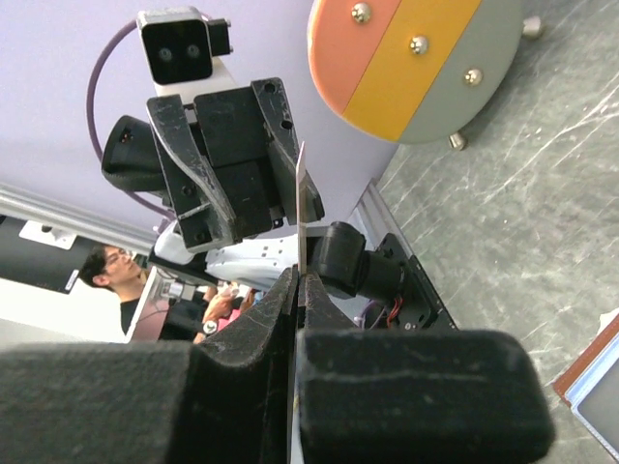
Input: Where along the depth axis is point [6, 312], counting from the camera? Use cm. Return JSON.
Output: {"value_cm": 215.1}
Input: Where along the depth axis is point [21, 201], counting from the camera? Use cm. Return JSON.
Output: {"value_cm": 75.1}
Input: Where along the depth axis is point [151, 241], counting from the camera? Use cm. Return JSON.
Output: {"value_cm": 83.0}
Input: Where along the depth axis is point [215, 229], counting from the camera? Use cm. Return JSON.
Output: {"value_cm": 23.0}
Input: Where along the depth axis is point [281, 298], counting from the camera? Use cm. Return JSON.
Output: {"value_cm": 10.8}
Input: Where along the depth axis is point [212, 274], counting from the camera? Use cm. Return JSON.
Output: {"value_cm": 59.9}
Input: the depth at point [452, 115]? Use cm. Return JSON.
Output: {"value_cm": 47.5}
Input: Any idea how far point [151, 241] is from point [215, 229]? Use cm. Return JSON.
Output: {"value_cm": 67.2}
